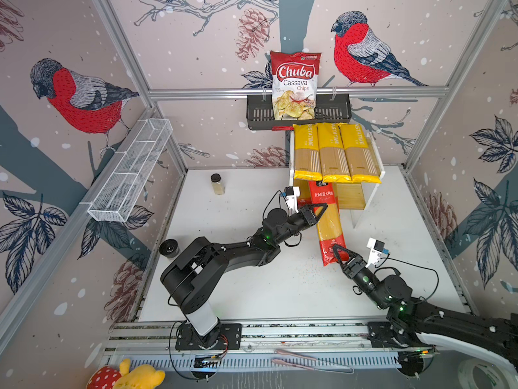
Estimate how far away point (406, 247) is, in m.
0.938
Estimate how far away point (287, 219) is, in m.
0.660
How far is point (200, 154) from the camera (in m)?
1.214
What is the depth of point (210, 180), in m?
1.059
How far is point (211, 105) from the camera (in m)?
1.018
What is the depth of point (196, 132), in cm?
111.8
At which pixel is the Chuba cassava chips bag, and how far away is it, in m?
(290, 102), 0.891 m
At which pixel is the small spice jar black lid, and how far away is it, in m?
(219, 187), 1.089 m
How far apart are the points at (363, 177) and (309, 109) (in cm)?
36.0
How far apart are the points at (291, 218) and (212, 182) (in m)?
0.500
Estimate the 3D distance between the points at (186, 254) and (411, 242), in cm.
86.5
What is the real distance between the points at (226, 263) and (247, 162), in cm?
83.7
